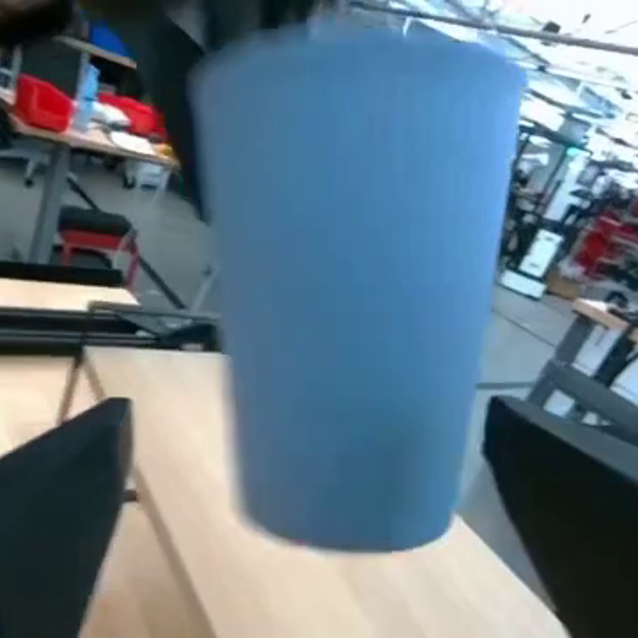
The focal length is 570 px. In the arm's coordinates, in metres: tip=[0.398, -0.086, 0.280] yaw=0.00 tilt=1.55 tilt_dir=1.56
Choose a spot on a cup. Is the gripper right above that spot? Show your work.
Cup: pixel (357, 282)
Going straight down, the gripper lands: below the image
Error right in the image ≈ 0.005 m
Error up in the image ≈ 0.021 m
Image right, in the arm's axes = (cos(yaw), sin(yaw)) = (cos(0.00), sin(0.00)) = (1.000, 0.000)
Image up, in the arm's axes = (-sin(yaw), cos(yaw)) = (0.000, 1.000)
Move = error right × image right + error up × image up = 0.005 × (1.000, 0.000) + 0.021 × (0.000, 1.000) = (0.005, 0.021) m
Goal = tip + move = (0.398, -0.086) + (0.005, 0.021) = (0.403, -0.065) m
Distance to move = √(0.005² + 0.021²) = 0.022 m
Lined up (within 0.02 m)? 0.022 ≥ 0.02, so no
